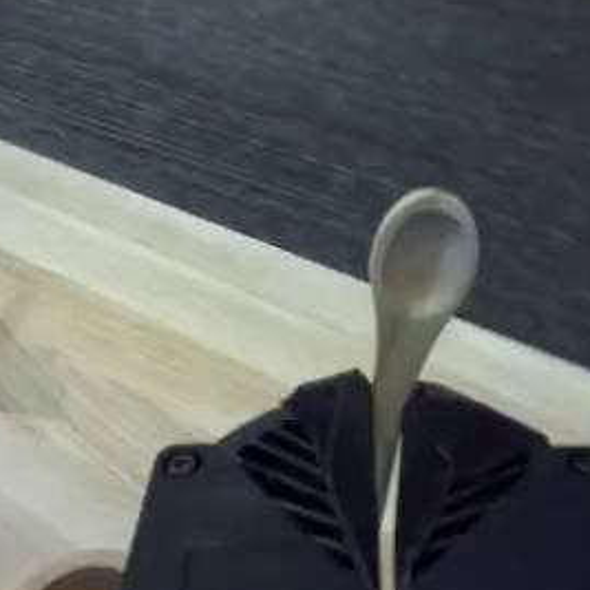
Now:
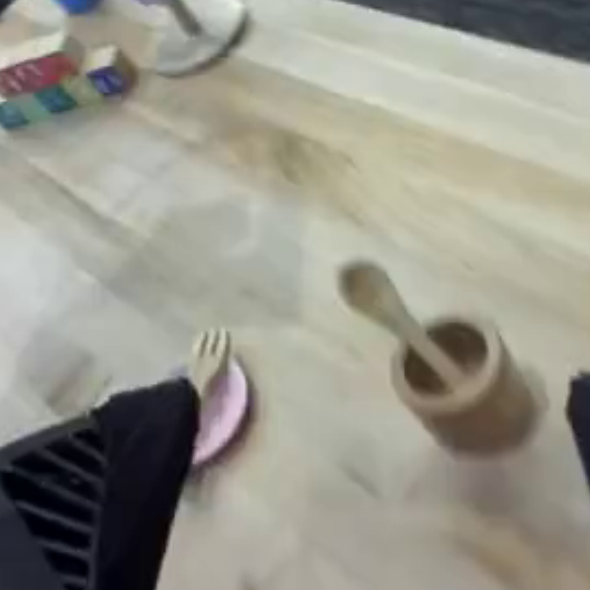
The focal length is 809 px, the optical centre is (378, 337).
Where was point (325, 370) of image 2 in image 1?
out of view
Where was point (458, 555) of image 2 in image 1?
out of view
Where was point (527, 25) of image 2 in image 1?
[253, 217]
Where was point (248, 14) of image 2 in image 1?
out of view
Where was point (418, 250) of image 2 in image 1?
[77, 454]
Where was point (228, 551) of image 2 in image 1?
out of view
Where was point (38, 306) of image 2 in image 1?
out of view
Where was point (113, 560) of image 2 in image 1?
on the gripper
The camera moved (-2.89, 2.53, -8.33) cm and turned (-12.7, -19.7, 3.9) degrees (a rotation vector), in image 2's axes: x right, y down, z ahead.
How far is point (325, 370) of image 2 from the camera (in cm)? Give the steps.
Same point in image 1: out of view, so can't triangulate
Estimated depth ~ 49.4 cm
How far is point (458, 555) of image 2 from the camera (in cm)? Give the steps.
Same point in image 1: out of view, so can't triangulate
Estimated depth ~ 40.2 cm
